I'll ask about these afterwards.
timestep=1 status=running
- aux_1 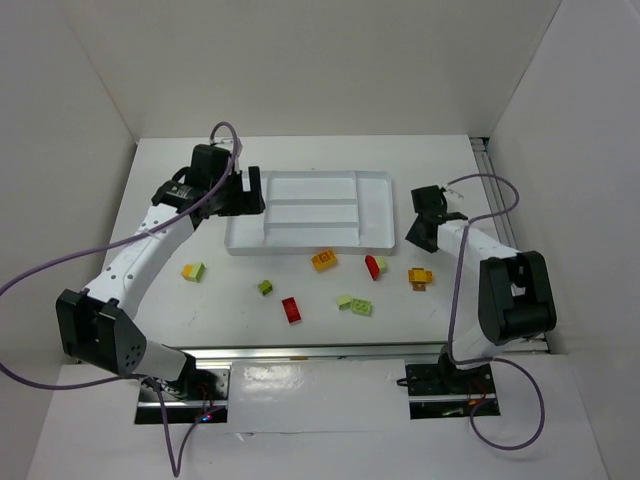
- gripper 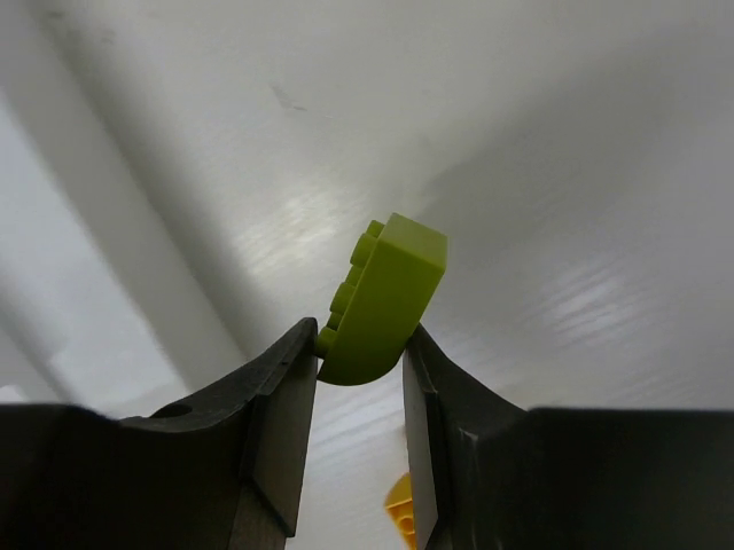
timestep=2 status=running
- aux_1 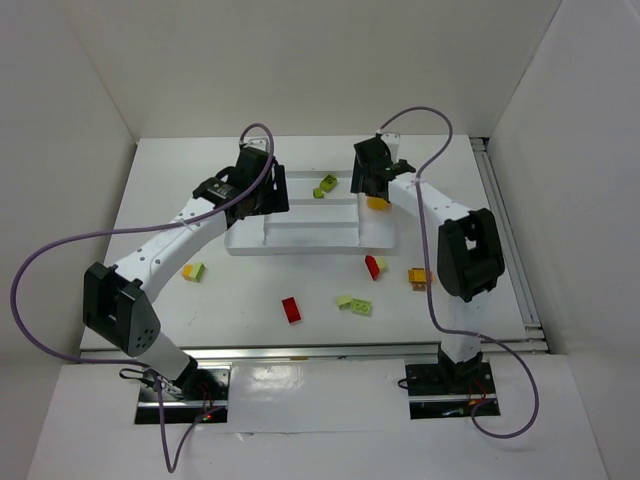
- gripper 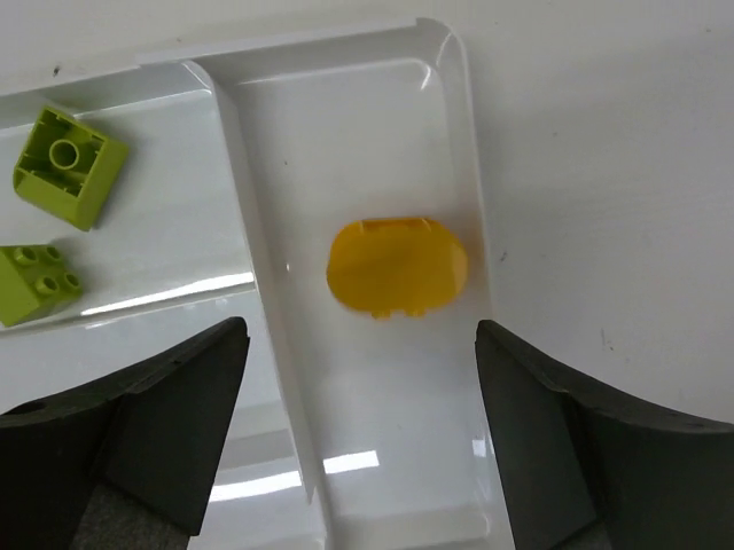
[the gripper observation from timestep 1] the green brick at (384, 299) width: 24 millimeters
